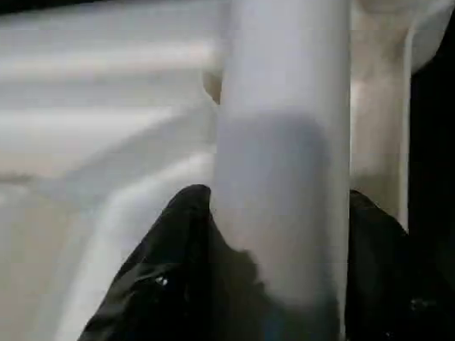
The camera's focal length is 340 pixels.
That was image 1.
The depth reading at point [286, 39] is nine centimetres.
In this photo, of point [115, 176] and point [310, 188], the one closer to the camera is point [310, 188].
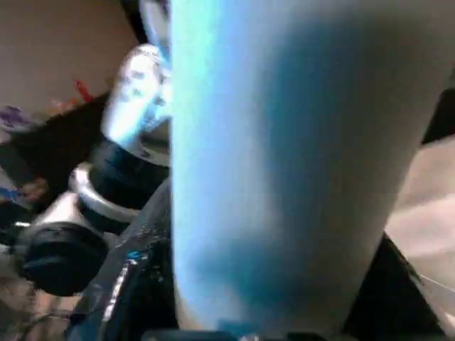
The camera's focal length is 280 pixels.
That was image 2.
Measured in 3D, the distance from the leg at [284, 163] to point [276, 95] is one centimetre.
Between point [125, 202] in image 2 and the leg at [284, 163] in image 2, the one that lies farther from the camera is point [125, 202] in image 2.
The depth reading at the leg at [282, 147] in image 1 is nine centimetres.
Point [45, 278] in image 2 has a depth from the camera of twenty-two centimetres.
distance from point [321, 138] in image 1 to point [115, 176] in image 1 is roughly thirteen centimetres
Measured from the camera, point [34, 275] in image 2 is twenty-one centimetres away.
